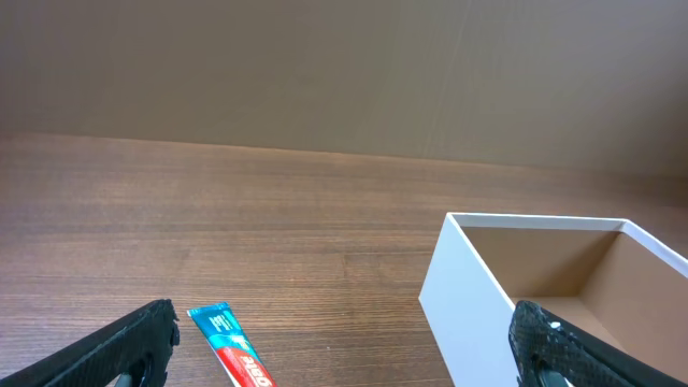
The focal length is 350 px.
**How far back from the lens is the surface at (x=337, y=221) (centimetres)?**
About 44.5 cm from the camera.

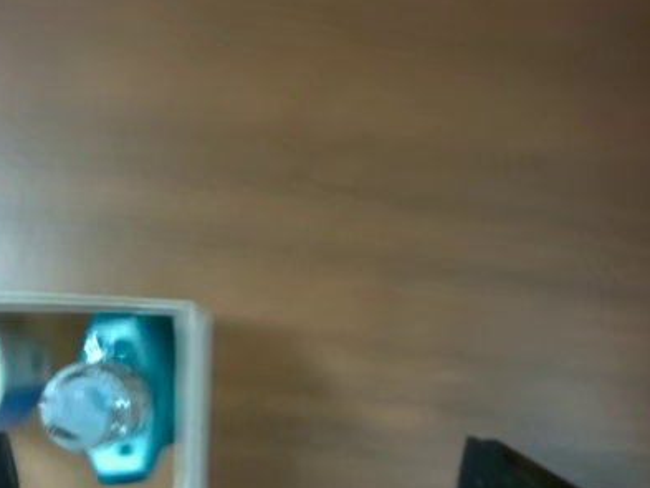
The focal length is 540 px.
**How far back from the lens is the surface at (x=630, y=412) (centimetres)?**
About 38.2 cm from the camera.

